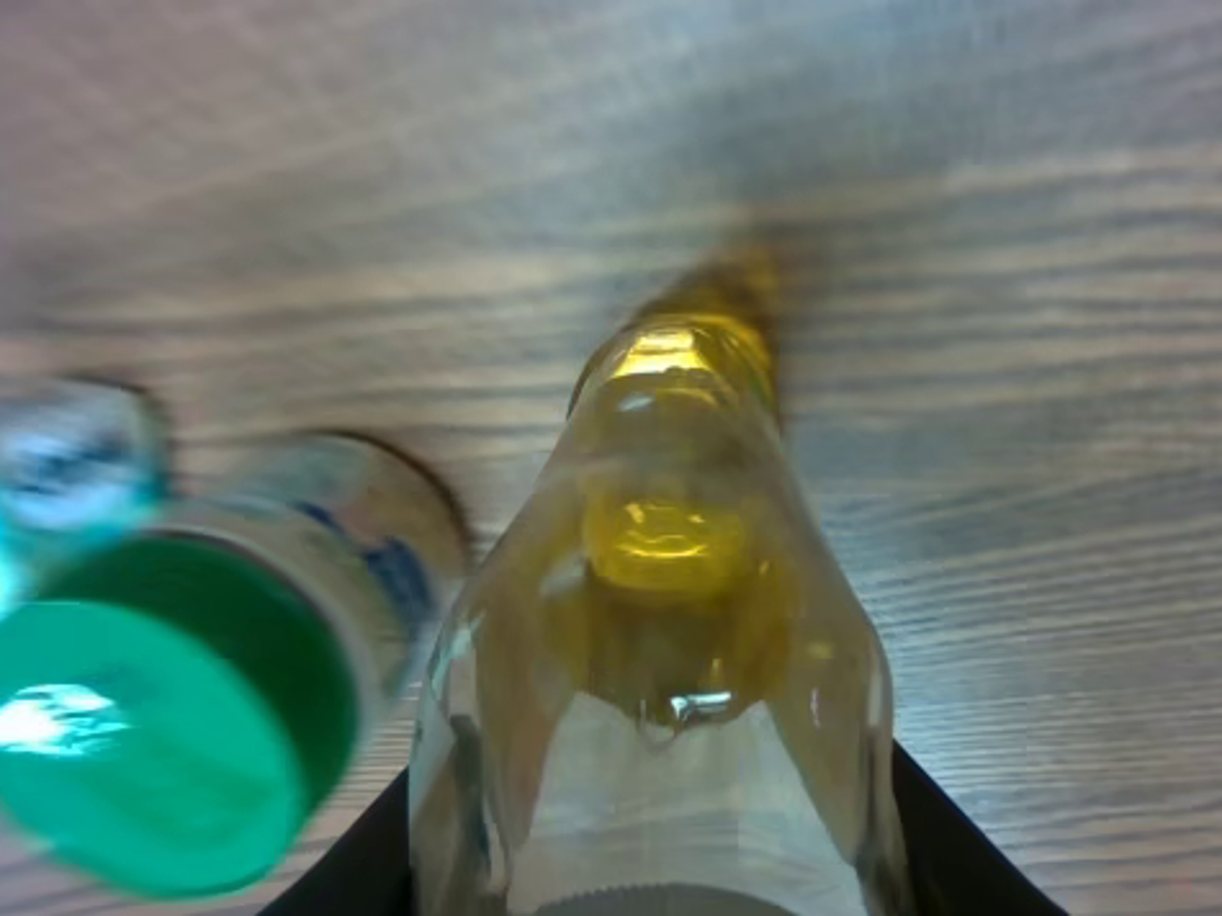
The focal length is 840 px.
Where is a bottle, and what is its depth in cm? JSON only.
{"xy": [191, 672], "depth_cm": 13.6}
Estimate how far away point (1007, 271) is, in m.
0.178
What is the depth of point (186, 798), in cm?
14.7
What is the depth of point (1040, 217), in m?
0.173
